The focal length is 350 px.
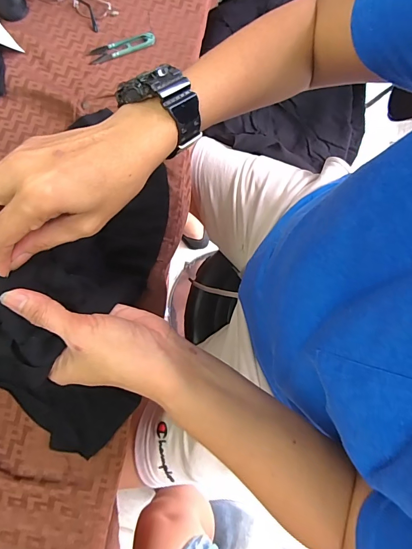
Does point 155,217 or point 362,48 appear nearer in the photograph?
point 362,48

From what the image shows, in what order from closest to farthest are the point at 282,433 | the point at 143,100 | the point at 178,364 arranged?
the point at 143,100 → the point at 178,364 → the point at 282,433

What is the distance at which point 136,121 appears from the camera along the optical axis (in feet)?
0.741

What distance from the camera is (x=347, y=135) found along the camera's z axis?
61.9 centimetres

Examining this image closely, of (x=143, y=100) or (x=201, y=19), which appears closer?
(x=143, y=100)

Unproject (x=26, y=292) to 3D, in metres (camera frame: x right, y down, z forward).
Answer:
(-0.133, 0.010, 0.251)

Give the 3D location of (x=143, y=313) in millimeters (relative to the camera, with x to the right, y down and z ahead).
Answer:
(-52, 28, 289)

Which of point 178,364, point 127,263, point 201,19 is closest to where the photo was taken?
point 178,364

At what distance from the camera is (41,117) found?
43.4 centimetres

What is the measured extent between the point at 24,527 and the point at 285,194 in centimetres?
50.4

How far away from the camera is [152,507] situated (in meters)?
0.653

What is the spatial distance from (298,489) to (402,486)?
9.5cm

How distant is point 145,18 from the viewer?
462mm

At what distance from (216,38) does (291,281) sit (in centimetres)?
53.9

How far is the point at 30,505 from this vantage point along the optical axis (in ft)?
1.245

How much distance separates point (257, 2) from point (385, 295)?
2.189ft

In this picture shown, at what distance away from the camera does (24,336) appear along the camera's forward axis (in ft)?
0.851

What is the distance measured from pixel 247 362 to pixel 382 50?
1.301 ft

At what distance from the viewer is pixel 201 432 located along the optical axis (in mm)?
282

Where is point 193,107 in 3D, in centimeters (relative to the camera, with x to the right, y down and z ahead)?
(-1.0, -12.4, 23.5)

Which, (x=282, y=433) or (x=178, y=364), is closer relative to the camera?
(x=178, y=364)

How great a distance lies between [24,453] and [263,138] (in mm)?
546

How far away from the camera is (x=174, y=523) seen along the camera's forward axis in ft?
2.029
